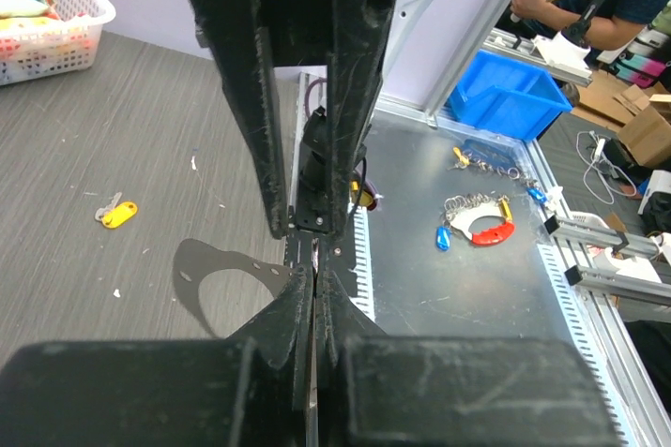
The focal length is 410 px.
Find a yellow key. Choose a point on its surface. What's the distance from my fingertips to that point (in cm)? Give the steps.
Where the fingertips would meet: at (312, 273), depth ≈ 14.9 cm
Yellow key: at (115, 217), depth ≈ 51.6 cm
Ahead = object depth - fingertip depth = 51.6 - 14.9 = 36.7 cm
Right of the fingertips ≈ -25.7 cm
Down from the fingertips ≈ -2.7 cm
Straight-line distance = √(ahead² + right² + down²) = √(36.7² + (-25.7)² + (-2.7)²) = 44.9 cm
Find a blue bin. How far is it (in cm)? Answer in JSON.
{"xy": [508, 100], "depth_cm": 86.5}
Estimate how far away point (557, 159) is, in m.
2.708
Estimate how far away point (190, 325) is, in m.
0.467
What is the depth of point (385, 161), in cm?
75.4
